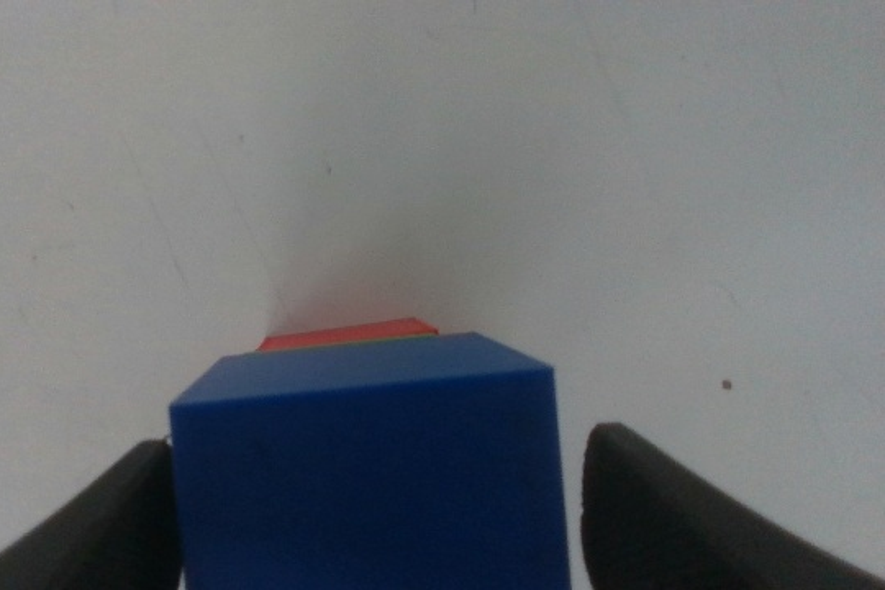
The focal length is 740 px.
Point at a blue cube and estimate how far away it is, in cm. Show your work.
Location: (369, 451)
Edges: (176, 482), (559, 458)
Apparent size = sqrt((559 - 176)^2 + (482 - 458)^2) = 384 px
Actual size: about 5.4 cm
Depth = focal length * actual size / apparent size = 740 * 5.4 / 384 = 10.4 cm
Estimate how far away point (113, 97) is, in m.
0.224
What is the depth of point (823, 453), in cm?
23.2
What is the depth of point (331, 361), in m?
0.136
